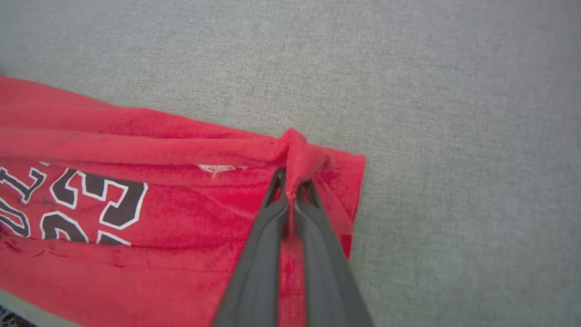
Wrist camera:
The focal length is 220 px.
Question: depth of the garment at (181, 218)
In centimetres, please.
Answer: 14.8

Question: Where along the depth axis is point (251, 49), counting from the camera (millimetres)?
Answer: 176

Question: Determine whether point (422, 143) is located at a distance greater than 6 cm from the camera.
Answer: yep

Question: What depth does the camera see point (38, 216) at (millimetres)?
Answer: 163

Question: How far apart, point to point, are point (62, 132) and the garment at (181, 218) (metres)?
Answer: 0.121

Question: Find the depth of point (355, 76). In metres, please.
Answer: 0.160

